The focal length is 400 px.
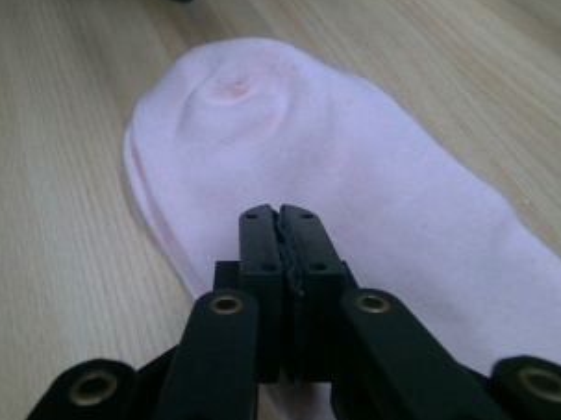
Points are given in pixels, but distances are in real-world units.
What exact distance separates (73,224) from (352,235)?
0.279ft

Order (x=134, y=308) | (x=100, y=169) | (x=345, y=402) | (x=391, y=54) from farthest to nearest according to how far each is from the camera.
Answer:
(x=391, y=54)
(x=100, y=169)
(x=134, y=308)
(x=345, y=402)

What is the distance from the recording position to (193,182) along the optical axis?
0.121 metres

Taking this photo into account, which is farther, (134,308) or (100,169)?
(100,169)

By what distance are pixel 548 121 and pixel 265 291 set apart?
0.127 meters

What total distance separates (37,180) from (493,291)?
0.465 feet

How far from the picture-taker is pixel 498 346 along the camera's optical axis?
0.107 meters

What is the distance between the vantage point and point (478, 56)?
0.518 feet

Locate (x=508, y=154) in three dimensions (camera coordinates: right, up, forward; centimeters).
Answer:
(7.3, 1.8, 13.6)

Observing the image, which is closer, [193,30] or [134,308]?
[134,308]

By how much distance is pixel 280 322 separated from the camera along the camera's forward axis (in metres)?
0.067

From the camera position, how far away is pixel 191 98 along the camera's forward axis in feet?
0.438

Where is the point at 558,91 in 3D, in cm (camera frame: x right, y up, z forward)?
(9.6, 4.1, 15.0)

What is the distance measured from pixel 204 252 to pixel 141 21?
115 millimetres

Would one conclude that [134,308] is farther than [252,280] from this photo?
Yes

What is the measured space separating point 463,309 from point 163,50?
13.8 cm

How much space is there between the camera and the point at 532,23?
167mm

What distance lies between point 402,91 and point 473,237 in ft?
0.192

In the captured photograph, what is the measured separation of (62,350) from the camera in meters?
0.102

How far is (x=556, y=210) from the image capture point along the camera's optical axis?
127 millimetres

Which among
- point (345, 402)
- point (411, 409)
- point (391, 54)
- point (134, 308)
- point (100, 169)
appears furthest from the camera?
point (391, 54)

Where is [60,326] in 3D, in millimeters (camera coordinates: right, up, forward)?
(-60, -32, 104)

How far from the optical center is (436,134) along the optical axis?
5.48 inches
